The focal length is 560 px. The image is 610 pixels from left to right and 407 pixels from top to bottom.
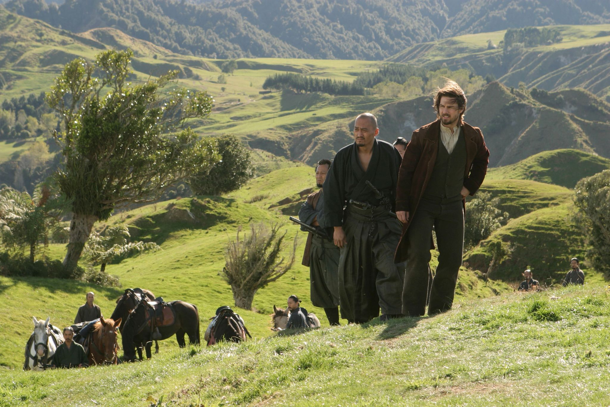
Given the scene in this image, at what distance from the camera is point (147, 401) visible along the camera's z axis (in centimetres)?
663

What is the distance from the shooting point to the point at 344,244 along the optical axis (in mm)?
9516

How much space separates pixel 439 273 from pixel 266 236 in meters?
21.5

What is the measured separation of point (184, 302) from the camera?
52.4ft

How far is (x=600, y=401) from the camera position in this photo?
4.54 meters

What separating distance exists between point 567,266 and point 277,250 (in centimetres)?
2385

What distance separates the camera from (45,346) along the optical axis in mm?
13867

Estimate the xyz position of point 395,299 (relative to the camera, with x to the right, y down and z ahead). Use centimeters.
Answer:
(148, 159, 925)

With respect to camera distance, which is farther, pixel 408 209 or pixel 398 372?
pixel 408 209

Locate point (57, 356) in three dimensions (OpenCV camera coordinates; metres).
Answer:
(-5.89, 3.64, 13.39)

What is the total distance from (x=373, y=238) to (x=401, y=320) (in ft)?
4.71

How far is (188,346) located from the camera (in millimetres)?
10688

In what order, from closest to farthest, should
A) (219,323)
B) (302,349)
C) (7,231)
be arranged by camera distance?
(302,349) → (219,323) → (7,231)

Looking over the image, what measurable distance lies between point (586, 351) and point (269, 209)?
5991cm

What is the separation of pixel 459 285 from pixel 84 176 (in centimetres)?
2251

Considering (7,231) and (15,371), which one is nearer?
(15,371)

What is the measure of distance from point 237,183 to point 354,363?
59.6 metres

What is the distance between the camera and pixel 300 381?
262 inches

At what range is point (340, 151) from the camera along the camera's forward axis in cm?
949

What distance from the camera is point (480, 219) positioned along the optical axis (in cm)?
4903

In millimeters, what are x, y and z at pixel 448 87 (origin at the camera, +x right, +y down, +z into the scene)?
(2113, -1706, 8289)

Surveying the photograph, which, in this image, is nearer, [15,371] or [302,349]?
[302,349]

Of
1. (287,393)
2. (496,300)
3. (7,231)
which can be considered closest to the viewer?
(287,393)
